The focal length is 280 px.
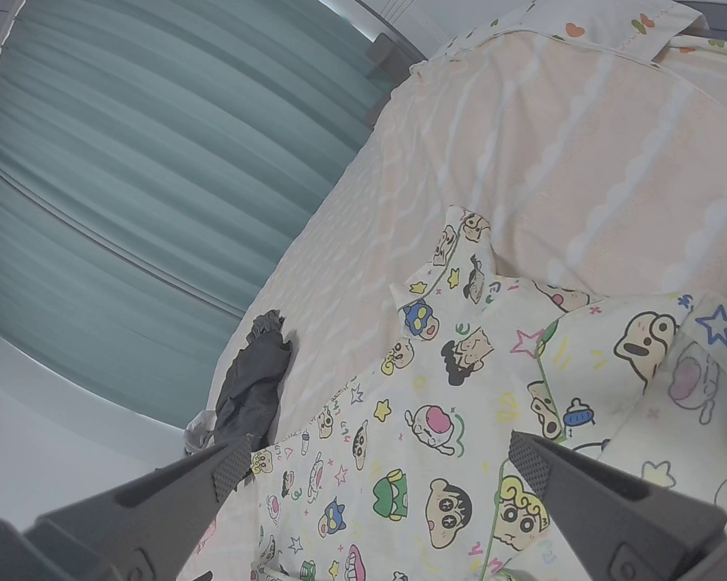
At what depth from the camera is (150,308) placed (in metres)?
1.57

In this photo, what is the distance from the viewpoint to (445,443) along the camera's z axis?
0.20 meters

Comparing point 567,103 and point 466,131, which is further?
point 466,131

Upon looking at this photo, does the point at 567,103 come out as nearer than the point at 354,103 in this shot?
Yes

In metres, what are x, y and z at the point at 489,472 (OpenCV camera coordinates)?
(0.089, 0.128, 0.160)

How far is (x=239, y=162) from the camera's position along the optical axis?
130.1 centimetres

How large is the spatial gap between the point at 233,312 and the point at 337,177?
1.07 m

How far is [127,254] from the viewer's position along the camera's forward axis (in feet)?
4.49

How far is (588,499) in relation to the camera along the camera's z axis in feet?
0.14

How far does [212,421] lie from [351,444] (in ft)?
2.10

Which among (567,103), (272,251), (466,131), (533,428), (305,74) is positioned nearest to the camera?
(533,428)

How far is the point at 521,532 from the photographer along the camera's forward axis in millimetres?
117

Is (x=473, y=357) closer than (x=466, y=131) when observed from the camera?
Yes

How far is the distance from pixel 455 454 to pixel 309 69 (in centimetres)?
160.3

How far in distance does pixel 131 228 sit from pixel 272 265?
89.1cm

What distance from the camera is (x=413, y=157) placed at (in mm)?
463

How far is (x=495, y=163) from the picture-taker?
248 millimetres

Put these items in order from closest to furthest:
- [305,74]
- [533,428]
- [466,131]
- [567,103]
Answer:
1. [533,428]
2. [567,103]
3. [466,131]
4. [305,74]

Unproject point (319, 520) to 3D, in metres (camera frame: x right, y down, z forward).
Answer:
(-0.057, 0.282, 0.275)

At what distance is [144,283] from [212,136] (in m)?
1.00

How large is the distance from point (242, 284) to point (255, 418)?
1.32 meters

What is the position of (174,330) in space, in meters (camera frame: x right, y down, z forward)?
(-1.313, 0.267, 1.688)

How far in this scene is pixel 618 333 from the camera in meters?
0.12
